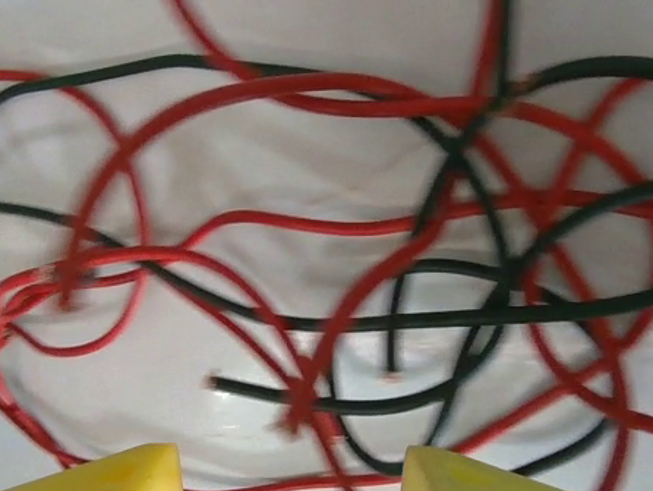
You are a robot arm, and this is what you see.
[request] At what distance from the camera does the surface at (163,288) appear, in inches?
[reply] 7 inches
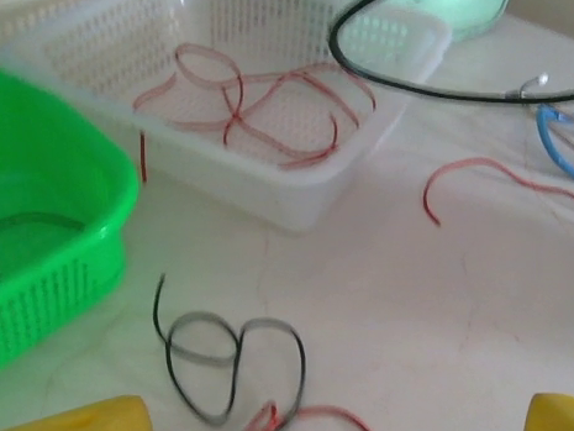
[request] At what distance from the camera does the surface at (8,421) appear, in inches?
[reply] 13 inches
